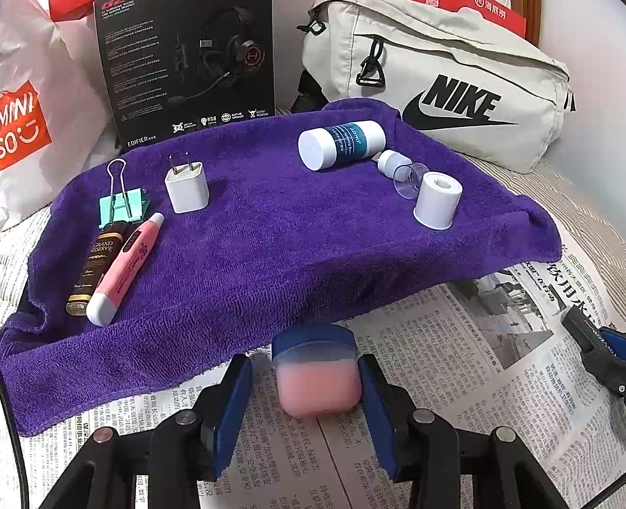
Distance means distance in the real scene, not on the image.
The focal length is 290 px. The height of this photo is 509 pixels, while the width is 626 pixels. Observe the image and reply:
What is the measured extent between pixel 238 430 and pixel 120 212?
0.620 feet

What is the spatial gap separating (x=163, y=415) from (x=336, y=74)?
1.173 ft

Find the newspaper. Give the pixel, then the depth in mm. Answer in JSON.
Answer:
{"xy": [448, 386], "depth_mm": 113}

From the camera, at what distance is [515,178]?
11.35 inches

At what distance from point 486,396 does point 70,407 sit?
207 mm

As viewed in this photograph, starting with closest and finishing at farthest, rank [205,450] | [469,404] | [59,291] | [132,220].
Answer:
[205,450] < [469,404] < [59,291] < [132,220]

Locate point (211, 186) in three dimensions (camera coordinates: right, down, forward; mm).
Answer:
(-83, -58, 223)

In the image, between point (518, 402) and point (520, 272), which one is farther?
point (520, 272)

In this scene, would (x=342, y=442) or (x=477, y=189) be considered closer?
(x=342, y=442)

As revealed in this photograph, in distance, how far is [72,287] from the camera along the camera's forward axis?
13.6 cm

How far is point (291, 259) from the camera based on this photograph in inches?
6.39

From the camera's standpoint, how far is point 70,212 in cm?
17.2

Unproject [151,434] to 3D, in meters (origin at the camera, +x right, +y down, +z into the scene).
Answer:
(-0.050, 0.054, 0.065)

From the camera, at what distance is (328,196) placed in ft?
0.691

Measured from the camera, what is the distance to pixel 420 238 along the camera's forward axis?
0.128 metres

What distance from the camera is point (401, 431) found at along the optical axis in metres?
0.066

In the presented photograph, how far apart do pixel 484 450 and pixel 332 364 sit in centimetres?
6.4

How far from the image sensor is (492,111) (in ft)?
0.848
